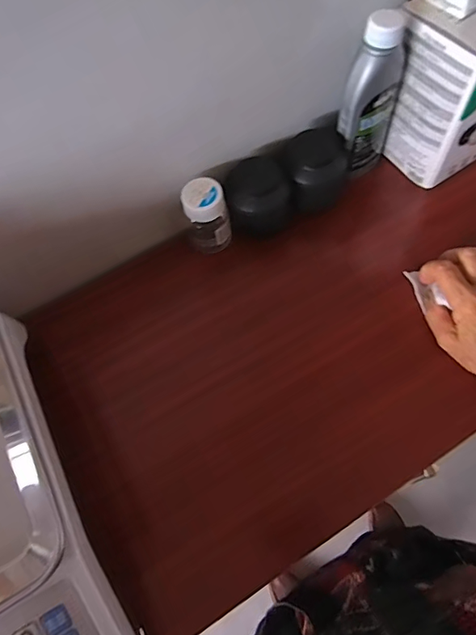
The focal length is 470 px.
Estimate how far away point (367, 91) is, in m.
0.44
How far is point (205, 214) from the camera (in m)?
0.45
